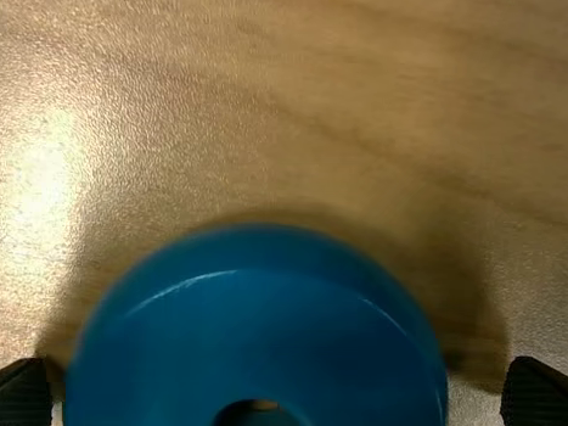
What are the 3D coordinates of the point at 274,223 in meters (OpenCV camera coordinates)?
(-0.002, 0.002, 0.088)

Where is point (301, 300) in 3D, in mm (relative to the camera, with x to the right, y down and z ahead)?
(3, 13, 72)

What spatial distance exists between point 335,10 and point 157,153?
4.0 cm

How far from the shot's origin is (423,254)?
0.091 meters

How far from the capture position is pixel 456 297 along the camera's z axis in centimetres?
9.4

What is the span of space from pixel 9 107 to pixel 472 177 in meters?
0.084

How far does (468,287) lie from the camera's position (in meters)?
0.093

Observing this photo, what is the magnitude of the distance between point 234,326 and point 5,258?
49mm

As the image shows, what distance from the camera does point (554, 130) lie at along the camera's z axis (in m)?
0.086

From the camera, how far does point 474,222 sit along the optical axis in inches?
3.53

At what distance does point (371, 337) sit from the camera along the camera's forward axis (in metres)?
0.074

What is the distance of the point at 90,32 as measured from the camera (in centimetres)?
7.9

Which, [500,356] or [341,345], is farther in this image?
[500,356]

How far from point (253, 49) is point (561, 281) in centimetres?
7.4

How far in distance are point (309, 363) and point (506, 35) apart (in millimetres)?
64

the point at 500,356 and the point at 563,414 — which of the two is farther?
the point at 500,356

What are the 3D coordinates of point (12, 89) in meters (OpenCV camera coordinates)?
(-0.047, -0.022, 0.081)

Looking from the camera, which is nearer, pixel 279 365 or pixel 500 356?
pixel 279 365

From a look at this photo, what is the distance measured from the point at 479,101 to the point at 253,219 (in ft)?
0.150

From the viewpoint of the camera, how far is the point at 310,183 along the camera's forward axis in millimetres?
87

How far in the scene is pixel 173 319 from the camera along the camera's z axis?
0.072 metres
